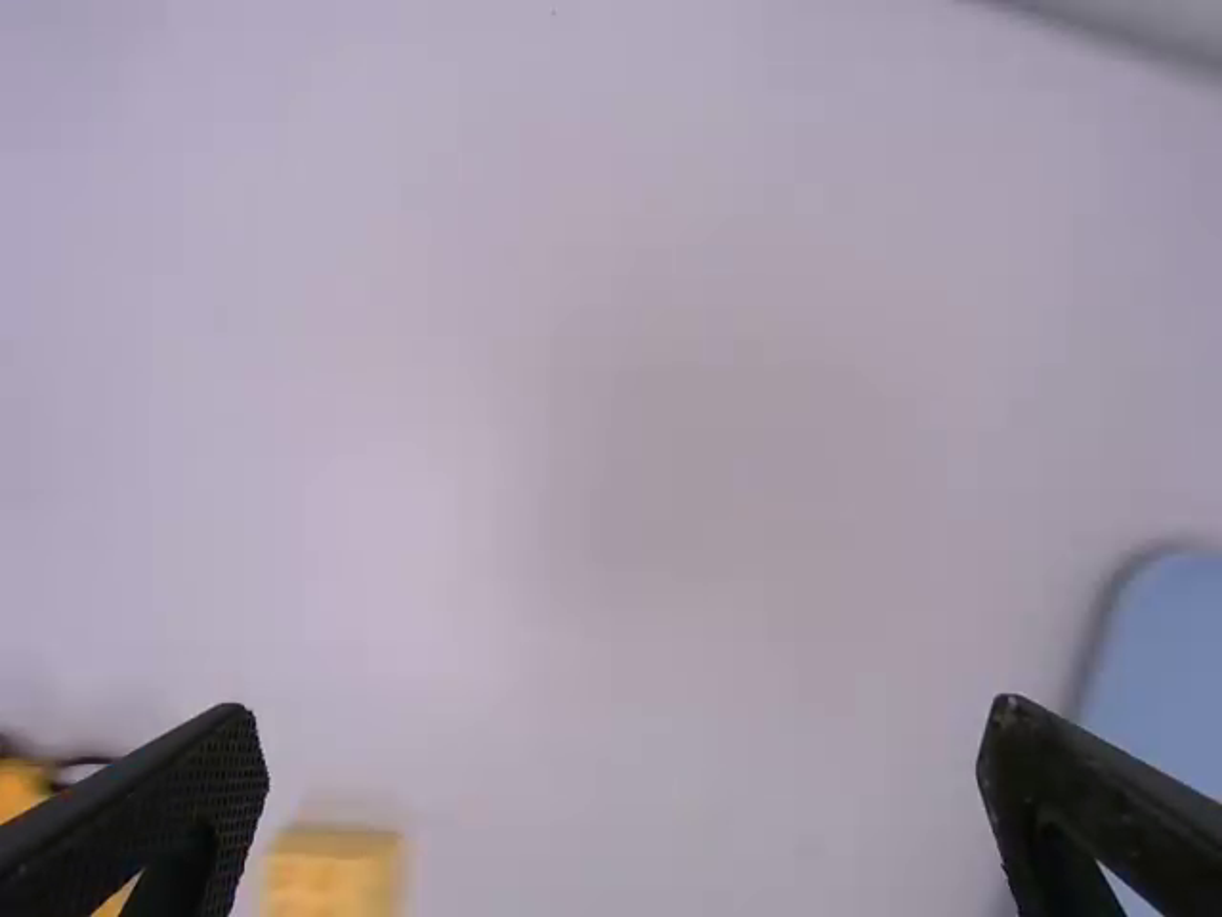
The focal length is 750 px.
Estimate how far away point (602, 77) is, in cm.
28.9
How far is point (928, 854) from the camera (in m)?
0.30
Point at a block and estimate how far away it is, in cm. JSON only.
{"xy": [329, 870], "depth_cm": 27.9}
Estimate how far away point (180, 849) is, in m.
0.08
